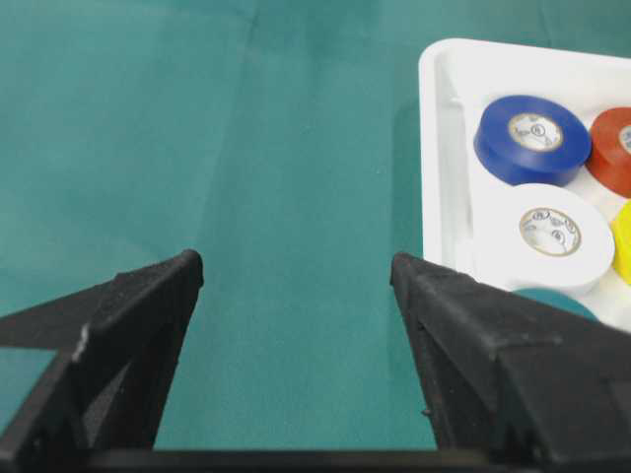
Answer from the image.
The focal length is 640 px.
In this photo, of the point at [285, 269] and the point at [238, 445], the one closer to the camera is the point at [238, 445].
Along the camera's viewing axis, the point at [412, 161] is 436 mm out.
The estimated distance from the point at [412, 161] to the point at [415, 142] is 19 mm.
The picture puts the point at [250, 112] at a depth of 454 mm.
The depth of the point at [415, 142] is 448 mm.
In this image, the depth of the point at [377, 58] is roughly 499 mm.
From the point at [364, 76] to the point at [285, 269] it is 187 mm.
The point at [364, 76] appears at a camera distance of 486 mm.
